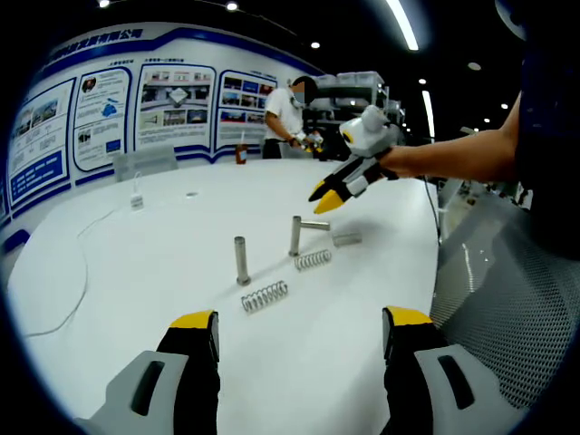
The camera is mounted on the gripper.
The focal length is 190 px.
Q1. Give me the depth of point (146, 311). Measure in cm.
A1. 14.3 centimetres.

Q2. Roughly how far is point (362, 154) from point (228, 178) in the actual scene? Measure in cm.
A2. 57.3 centimetres.

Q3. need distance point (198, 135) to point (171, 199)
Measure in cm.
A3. 191.7 centimetres.

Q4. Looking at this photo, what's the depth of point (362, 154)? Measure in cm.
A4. 29.4 centimetres.

